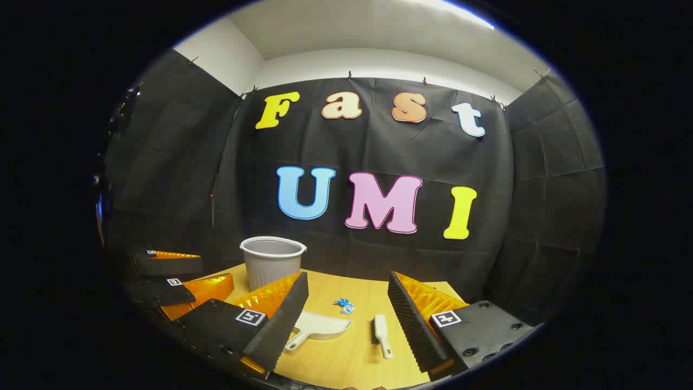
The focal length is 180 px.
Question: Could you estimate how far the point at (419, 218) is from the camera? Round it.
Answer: 30 in

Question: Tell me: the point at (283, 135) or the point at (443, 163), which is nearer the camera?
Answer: the point at (443, 163)

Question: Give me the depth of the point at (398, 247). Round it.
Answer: 31 in

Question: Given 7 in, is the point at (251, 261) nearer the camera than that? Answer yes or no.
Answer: no

